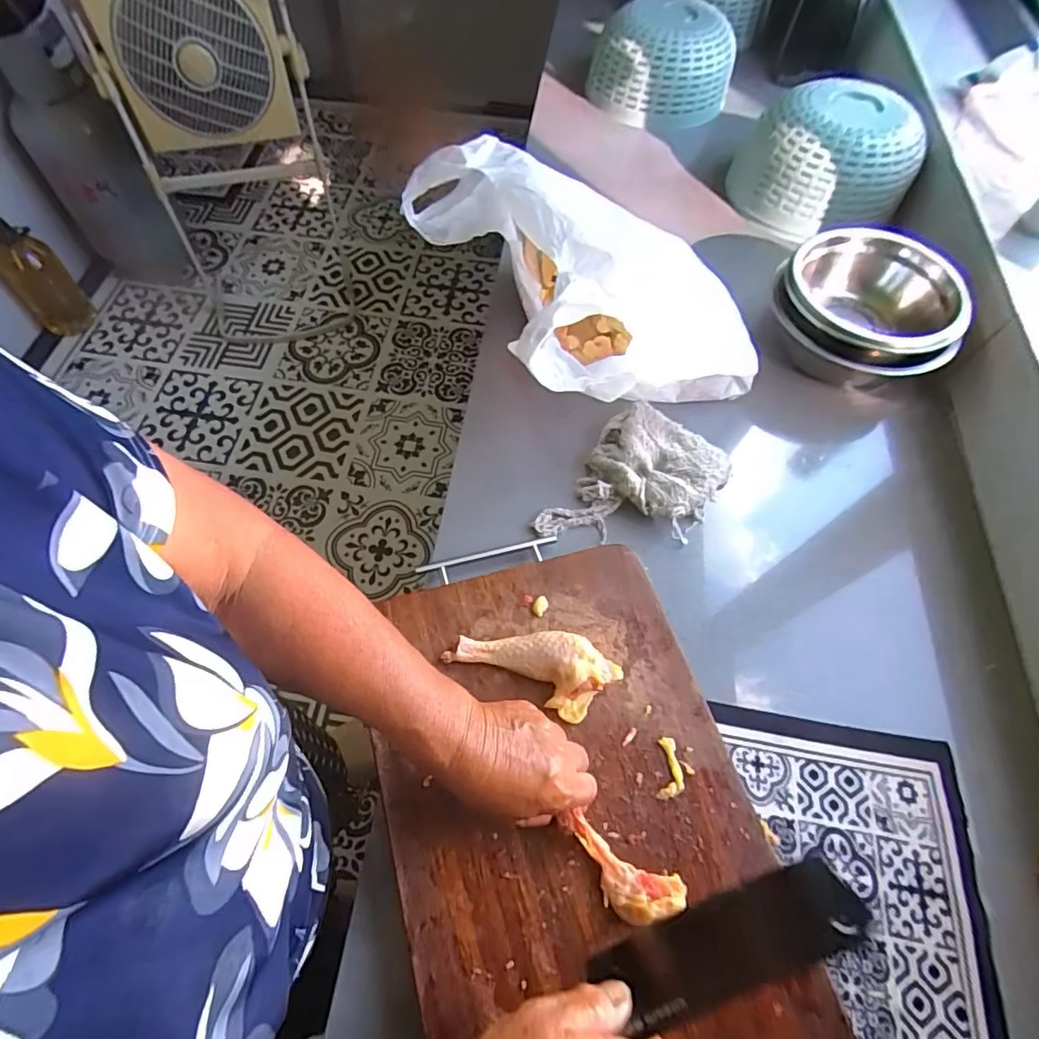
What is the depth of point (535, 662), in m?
0.447
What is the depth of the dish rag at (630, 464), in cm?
57.0
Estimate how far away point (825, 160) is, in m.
0.697
